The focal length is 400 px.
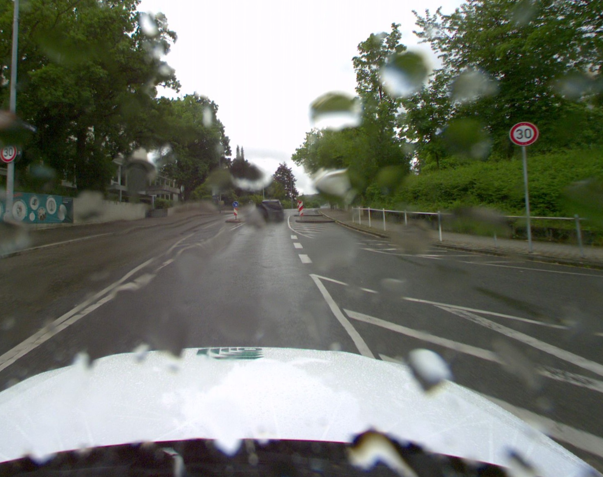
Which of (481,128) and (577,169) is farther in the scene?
(481,128)

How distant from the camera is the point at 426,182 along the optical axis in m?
20.3

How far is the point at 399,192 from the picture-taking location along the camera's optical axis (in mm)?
22858

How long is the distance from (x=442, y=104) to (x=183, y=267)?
17.0m

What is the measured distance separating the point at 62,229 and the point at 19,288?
14.7 metres

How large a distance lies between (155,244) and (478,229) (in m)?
11.5

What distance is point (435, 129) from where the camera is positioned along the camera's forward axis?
21822mm

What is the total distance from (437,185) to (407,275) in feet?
36.4

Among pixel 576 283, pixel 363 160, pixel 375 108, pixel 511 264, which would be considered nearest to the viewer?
pixel 576 283

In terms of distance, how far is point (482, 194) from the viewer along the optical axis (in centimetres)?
1685

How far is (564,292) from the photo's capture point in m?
7.36

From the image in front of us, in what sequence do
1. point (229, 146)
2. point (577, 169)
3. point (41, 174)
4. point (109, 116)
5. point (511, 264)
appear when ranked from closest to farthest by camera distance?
point (511, 264) < point (577, 169) < point (109, 116) < point (41, 174) < point (229, 146)

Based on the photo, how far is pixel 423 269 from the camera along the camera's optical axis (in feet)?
31.1

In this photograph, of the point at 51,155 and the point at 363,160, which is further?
the point at 363,160

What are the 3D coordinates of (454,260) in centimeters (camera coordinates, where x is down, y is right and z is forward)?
(46, 358, 1084)

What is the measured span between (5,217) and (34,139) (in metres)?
3.66

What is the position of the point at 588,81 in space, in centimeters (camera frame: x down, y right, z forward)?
(-710, 1254, 2022)

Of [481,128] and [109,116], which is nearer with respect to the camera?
[109,116]

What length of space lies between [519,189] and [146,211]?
104 ft

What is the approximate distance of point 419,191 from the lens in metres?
20.7

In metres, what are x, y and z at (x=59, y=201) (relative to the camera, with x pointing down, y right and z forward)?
(-1.86, -12.94, 19.21)

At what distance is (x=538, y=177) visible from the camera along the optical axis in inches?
588

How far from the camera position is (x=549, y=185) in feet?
46.8
